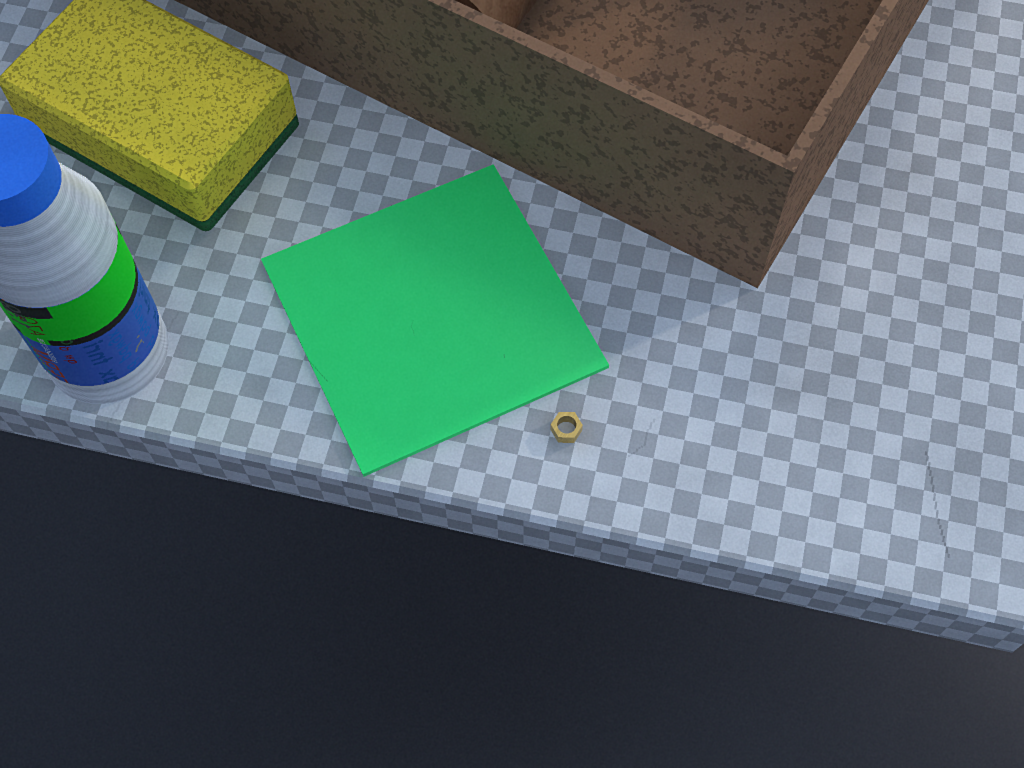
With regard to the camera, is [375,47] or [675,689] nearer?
[375,47]

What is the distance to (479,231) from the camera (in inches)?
20.44

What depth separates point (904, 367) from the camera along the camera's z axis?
0.497 metres

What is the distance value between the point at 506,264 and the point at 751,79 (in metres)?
0.128

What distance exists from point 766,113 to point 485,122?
111 mm

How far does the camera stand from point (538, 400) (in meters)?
0.492

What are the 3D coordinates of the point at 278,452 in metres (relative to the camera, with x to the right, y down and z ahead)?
(-0.081, 0.024, 0.484)

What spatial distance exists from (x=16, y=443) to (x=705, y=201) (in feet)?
3.185

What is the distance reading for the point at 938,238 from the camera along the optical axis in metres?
0.520

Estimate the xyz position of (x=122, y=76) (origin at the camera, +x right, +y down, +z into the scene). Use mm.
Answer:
(-144, -114, 516)

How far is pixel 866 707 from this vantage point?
118.2cm

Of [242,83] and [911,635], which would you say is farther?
[911,635]

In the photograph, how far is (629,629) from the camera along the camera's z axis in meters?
1.212

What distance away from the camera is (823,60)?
1.812 ft

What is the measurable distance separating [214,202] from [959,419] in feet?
0.917

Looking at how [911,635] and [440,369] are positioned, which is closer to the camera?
[440,369]

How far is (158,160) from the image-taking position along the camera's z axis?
1.638 ft
